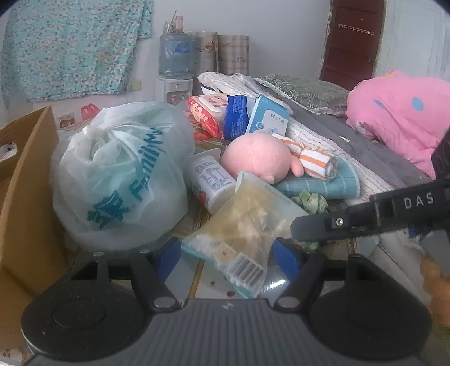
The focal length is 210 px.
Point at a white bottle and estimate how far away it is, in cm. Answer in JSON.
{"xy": [211, 180], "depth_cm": 24.8}
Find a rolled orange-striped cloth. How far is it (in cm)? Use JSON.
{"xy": [316, 162], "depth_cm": 26.2}
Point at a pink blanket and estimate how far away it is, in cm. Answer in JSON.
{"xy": [399, 118], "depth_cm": 47.5}
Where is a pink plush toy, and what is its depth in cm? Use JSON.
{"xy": [257, 158], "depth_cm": 26.8}
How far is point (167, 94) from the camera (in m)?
1.499
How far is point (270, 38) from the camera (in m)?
1.717
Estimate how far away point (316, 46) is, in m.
2.025
